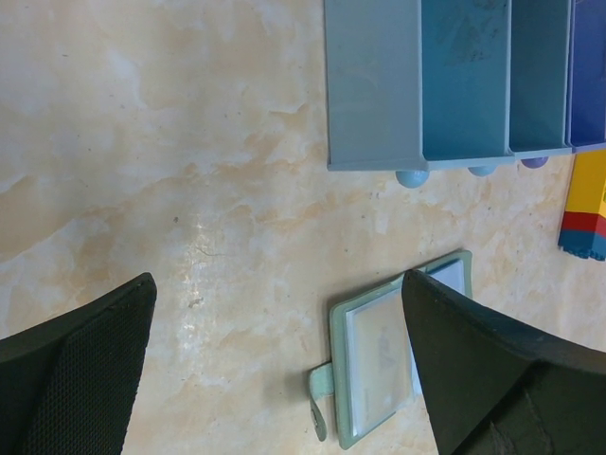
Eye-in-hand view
> I'm wondering how far pixel (554, 252) is from pixel (281, 394). (in cm) Just the number.
36.9
> Based on this photo, what's the distance between pixel (147, 379) and pixel (258, 59)? (in cm) Just the number.
17.5
> How much is the distance from pixel (401, 177) to pixel (209, 310)? (in cm) Just the number.
13.4
> What depth does the camera see pixel (554, 252) at? (in cm) Just the number.
46.5
> Let me know the depth of pixel (390, 323). (in cm) Just the number.
29.1
